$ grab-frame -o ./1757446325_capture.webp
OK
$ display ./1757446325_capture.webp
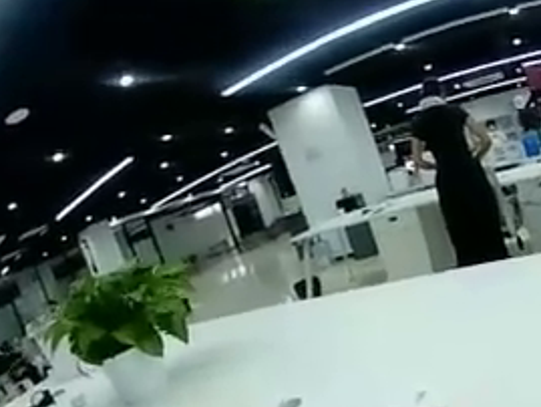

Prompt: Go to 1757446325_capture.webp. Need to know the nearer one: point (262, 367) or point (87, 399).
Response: point (262, 367)

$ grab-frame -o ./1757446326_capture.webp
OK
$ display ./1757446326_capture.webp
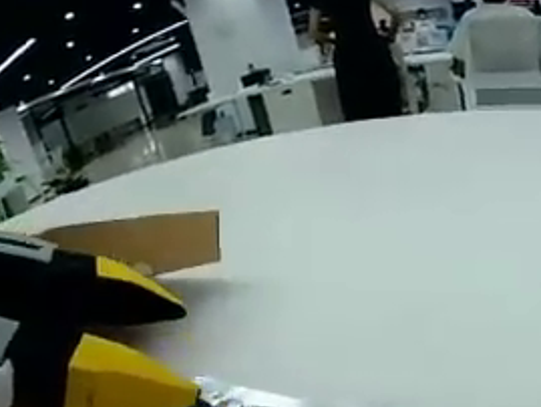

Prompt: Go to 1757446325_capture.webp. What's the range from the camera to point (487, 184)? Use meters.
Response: ~2.53 meters

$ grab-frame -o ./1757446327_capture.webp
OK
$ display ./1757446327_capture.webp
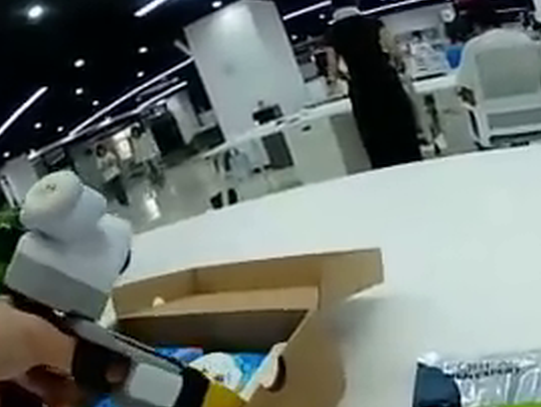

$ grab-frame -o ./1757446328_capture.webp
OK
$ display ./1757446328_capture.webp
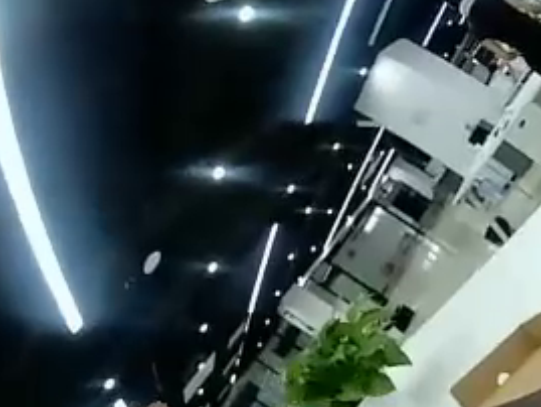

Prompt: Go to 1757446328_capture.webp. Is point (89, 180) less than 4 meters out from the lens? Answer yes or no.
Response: yes

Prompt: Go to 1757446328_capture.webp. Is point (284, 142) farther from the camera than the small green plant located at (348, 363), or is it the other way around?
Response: point (284, 142)

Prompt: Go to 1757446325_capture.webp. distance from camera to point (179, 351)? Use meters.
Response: ~1.22 meters

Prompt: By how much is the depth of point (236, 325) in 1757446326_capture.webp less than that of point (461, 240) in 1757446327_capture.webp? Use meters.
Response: 0.26 meters

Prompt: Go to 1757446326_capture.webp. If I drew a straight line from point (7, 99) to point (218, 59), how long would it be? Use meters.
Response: ~3.05 meters

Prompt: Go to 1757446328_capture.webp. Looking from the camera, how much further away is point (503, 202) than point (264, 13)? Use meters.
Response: ~1.24 meters

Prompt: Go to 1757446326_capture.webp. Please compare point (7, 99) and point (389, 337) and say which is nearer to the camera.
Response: point (389, 337)

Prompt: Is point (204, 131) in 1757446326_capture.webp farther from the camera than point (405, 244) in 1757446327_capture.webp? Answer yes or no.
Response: yes

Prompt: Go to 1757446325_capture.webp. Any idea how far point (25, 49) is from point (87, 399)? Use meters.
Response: ~2.76 meters

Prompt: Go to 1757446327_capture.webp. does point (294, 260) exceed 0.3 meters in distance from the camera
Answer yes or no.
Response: yes

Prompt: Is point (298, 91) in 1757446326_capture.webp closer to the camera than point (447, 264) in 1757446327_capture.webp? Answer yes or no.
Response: no

